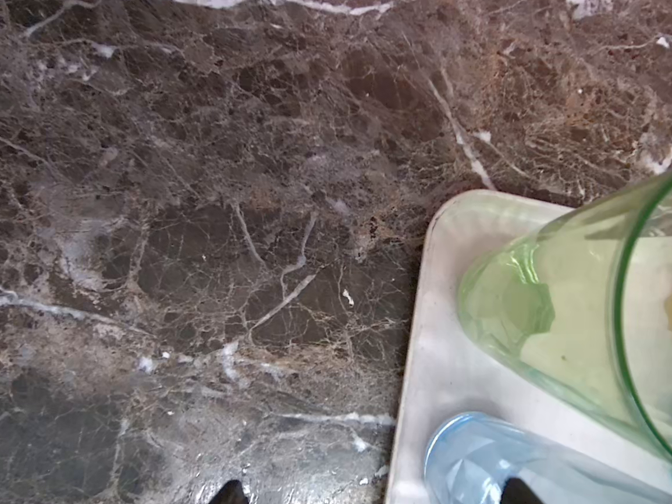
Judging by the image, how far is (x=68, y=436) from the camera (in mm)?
217

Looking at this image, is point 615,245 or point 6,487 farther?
point 6,487

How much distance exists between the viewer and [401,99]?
0.241 m

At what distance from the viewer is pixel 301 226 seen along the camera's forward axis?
23.2cm

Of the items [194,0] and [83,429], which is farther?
[194,0]

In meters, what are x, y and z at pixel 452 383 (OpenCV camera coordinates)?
(0.069, 0.073, 0.223)

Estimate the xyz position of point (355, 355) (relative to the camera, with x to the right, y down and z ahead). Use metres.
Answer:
(0.012, 0.057, 0.226)

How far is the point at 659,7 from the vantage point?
255 mm

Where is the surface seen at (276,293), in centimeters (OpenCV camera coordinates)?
(-3.3, 2.3, 22.8)

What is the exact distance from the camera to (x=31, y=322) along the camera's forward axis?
0.728 ft

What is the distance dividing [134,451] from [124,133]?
0.534ft

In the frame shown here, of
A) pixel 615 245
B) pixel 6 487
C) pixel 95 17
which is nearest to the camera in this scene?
pixel 615 245

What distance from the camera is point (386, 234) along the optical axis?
23.4cm

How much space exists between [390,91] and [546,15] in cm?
11.5

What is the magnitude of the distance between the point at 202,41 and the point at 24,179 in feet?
0.389

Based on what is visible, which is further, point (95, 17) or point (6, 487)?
point (95, 17)

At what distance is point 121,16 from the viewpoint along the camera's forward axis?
0.239m

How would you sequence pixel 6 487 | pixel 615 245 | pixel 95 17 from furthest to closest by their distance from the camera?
pixel 95 17 > pixel 6 487 > pixel 615 245

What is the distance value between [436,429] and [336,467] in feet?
0.201

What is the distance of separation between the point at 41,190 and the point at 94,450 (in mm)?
133

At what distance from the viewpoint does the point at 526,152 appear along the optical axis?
242 mm

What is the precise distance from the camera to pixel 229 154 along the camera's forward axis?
0.769 feet

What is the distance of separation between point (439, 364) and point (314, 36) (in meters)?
0.195
